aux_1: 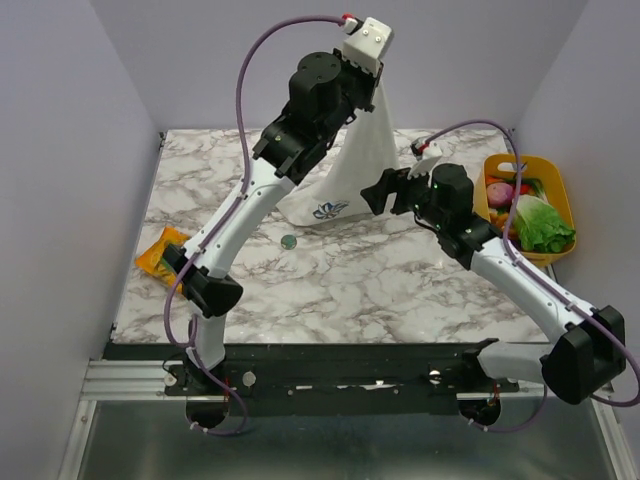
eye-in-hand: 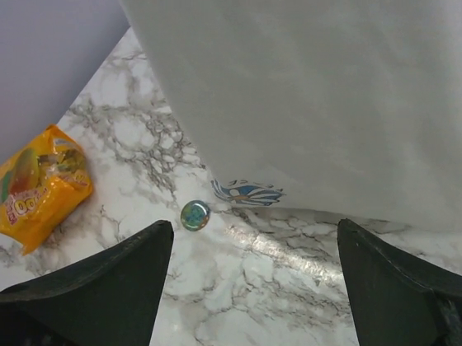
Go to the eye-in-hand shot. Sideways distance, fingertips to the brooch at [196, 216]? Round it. 9 centimetres left
